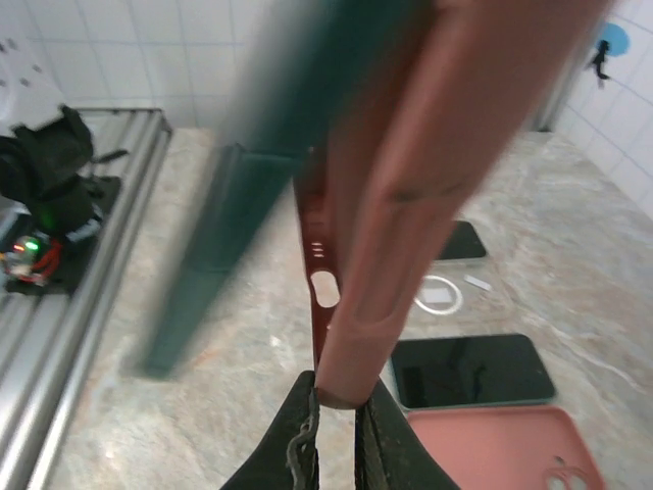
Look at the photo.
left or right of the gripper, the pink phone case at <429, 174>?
right
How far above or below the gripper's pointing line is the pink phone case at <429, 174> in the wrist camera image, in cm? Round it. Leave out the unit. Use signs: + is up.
6
